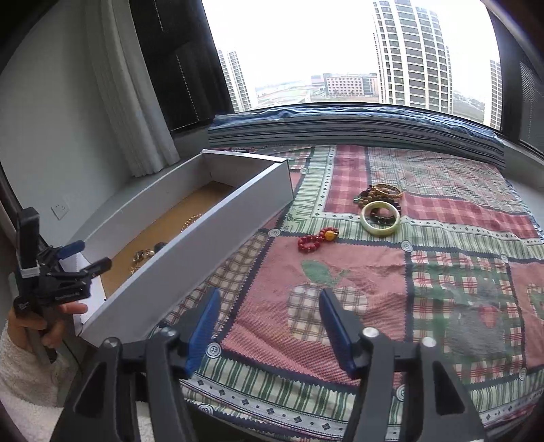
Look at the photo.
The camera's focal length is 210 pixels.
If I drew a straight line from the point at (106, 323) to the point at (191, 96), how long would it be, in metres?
1.043 metres.
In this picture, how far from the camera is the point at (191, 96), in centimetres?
83.1 centimetres.
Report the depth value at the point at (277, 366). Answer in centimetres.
21.6 centimetres.
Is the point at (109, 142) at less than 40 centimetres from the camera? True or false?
False.
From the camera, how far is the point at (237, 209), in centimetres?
35.1 centimetres.
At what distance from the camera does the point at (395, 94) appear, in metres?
0.556 metres.
